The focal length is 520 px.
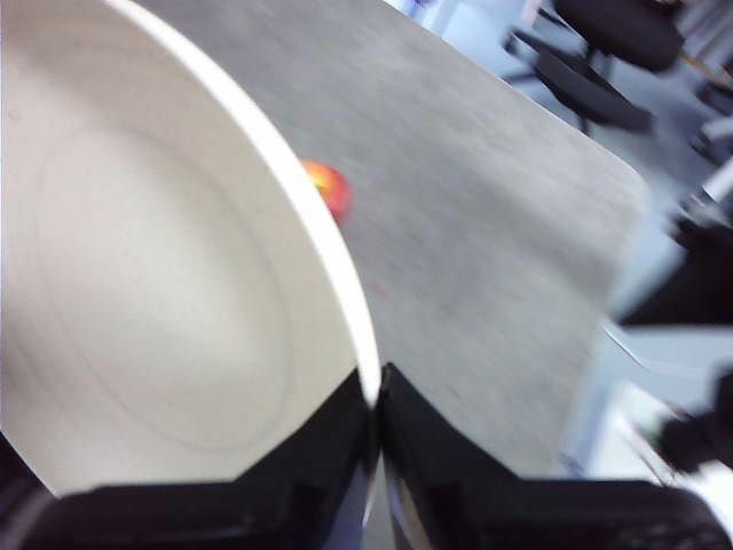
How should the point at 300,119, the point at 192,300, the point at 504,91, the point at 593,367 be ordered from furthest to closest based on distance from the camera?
the point at 504,91
the point at 300,119
the point at 593,367
the point at 192,300

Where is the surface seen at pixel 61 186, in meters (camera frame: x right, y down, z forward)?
(-0.102, -0.029, 0.170)

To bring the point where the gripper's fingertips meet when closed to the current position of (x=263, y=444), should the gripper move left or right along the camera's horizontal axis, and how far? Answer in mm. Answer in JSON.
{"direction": "left", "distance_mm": 37}

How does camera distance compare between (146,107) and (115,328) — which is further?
(115,328)

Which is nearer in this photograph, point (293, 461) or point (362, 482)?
point (293, 461)

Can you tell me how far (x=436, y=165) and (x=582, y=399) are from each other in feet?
1.090

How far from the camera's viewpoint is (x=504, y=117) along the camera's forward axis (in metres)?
0.775

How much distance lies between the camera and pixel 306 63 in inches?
27.49

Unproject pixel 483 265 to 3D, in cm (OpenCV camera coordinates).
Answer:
(12.9, -1.2, 61.7)

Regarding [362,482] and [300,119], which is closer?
[362,482]

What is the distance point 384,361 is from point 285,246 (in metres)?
0.380

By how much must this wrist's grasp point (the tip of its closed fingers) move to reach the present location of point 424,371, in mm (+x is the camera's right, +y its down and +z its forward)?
(49, 67, 399)

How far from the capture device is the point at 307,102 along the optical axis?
0.662 meters

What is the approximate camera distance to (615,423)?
1.900ft

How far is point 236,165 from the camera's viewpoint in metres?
0.145

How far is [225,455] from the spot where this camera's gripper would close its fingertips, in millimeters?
80

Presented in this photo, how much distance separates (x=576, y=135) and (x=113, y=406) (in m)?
0.784

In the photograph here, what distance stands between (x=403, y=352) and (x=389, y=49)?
479 mm

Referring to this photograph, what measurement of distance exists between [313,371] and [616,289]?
607mm

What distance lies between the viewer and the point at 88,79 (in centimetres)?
15.1

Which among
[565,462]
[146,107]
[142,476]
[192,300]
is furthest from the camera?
[565,462]

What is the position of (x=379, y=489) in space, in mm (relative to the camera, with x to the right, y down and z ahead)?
(4, 182, 444)

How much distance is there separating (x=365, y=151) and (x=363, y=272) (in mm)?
177

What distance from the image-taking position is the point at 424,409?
0.103 m

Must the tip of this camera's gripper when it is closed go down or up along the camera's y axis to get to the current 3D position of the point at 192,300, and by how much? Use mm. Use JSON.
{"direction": "up", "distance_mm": 22}

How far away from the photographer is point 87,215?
171mm

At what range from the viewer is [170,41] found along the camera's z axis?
0.400 ft
